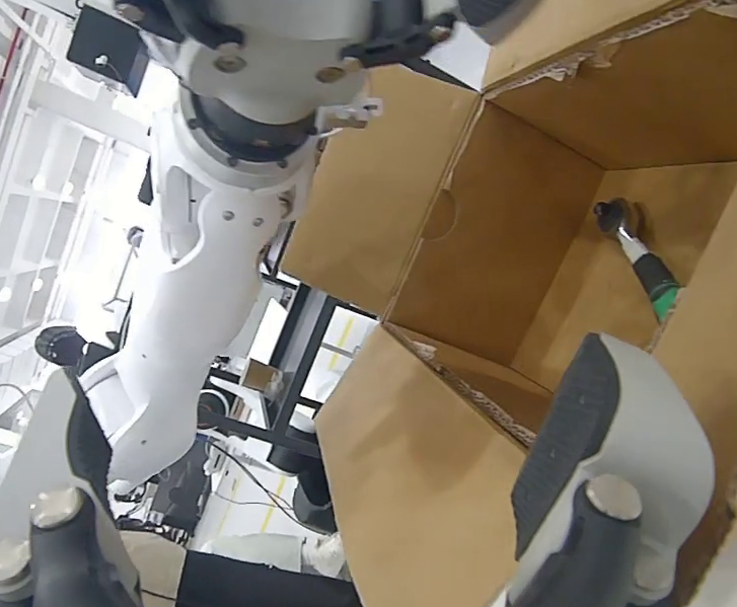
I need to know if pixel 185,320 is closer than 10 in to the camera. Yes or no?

No

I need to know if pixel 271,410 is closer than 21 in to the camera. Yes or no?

No

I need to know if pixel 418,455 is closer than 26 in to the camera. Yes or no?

Yes

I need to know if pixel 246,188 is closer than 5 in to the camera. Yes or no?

No

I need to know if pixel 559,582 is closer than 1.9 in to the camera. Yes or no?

No

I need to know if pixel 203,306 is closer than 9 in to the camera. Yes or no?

No

